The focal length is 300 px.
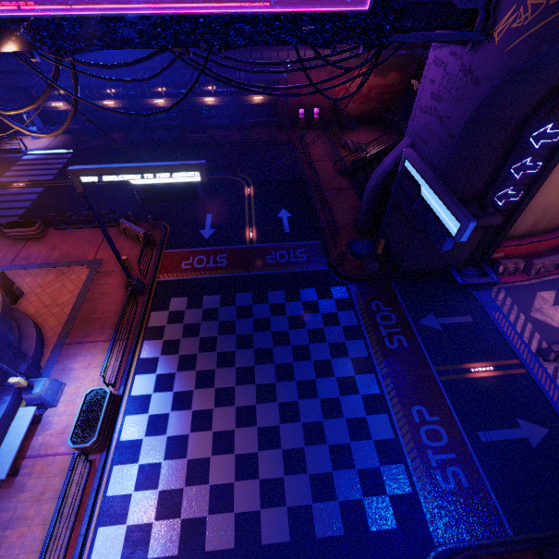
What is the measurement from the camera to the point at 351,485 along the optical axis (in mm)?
10637

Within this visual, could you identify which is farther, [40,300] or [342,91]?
[342,91]

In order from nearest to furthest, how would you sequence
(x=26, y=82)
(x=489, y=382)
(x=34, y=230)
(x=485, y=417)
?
(x=485, y=417), (x=489, y=382), (x=34, y=230), (x=26, y=82)

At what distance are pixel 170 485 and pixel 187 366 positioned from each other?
186 inches

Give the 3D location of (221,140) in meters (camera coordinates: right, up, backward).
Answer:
(-6.01, 14.30, -30.85)

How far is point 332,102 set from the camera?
3213cm

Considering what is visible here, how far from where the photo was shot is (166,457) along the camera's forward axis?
36.9 feet

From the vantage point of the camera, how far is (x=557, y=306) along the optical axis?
16275 mm

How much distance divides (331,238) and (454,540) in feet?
51.0

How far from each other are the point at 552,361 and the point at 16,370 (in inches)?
946

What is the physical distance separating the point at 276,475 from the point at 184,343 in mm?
7308

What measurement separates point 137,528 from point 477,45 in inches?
828

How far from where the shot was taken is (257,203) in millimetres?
23236

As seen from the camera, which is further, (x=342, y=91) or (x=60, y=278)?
(x=342, y=91)

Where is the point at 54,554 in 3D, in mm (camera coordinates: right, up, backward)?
(-6843, -8364, -8793)

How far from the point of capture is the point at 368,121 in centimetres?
3390

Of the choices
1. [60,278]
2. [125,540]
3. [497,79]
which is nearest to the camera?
[125,540]

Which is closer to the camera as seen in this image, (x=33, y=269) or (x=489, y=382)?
(x=489, y=382)

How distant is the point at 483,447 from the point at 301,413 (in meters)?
7.20

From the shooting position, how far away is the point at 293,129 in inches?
1291

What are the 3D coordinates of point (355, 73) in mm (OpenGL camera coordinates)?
(7683, 20860, -30424)

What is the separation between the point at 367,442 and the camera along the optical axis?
11630mm

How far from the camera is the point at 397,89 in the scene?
31807 mm
